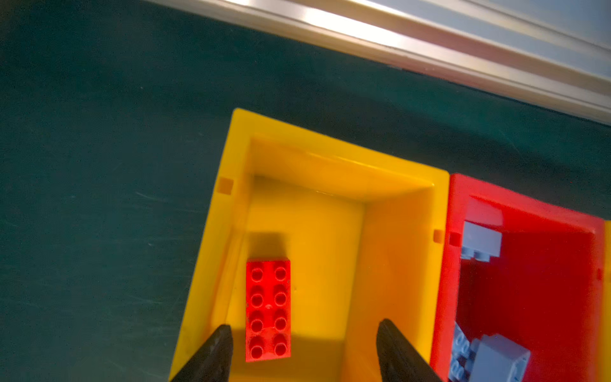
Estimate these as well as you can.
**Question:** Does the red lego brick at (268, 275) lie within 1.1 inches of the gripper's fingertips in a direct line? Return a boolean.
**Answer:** False

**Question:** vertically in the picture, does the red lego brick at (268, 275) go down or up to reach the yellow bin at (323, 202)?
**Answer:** up

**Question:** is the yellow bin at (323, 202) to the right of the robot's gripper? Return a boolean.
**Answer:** True

